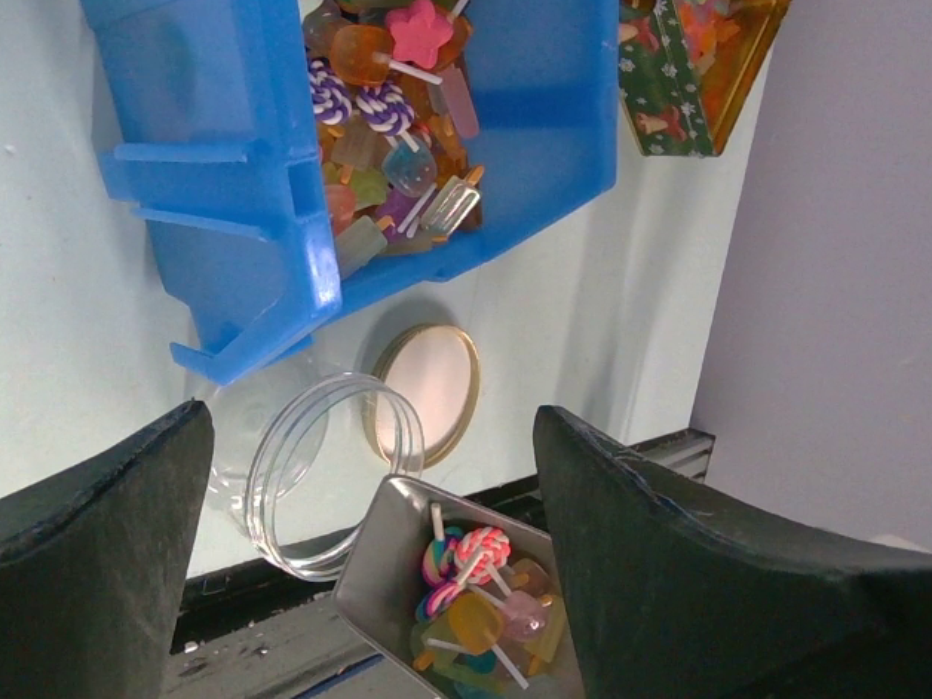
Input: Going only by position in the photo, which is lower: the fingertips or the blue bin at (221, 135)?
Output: The fingertips
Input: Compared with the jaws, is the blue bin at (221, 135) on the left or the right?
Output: Left
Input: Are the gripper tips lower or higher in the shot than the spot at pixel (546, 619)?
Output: Higher
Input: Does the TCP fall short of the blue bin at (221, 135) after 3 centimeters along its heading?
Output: Yes
